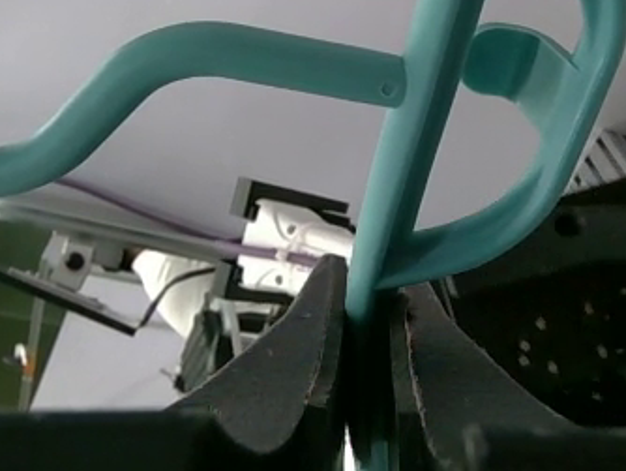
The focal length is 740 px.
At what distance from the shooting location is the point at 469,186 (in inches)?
36.55

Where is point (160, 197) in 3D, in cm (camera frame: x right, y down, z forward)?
(-18.8, -4.9, 94.1)

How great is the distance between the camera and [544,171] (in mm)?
100

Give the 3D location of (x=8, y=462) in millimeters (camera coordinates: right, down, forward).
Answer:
(-14, 10, 35)

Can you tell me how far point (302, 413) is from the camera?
0.073 m

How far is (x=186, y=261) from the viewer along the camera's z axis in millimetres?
989

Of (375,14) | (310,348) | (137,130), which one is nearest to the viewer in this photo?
(310,348)

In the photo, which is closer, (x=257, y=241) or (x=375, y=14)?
(x=257, y=241)

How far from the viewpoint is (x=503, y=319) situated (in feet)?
0.776

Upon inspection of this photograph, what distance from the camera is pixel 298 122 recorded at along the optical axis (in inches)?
34.42

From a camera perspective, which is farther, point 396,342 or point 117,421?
point 396,342

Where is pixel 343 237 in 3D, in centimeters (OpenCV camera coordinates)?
(2.2, 0.1, 50.7)

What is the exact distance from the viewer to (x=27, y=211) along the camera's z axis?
2.995 feet

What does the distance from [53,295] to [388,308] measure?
2.630 ft

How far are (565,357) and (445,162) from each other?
688 millimetres

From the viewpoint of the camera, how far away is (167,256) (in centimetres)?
102.0

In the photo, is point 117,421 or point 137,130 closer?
point 117,421

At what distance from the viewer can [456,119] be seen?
87.1 centimetres

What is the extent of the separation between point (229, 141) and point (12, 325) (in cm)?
381.0

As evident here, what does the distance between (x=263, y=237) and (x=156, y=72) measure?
1.435 feet

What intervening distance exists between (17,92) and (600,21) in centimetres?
84.9

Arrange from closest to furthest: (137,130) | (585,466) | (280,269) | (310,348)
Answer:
(585,466), (310,348), (280,269), (137,130)
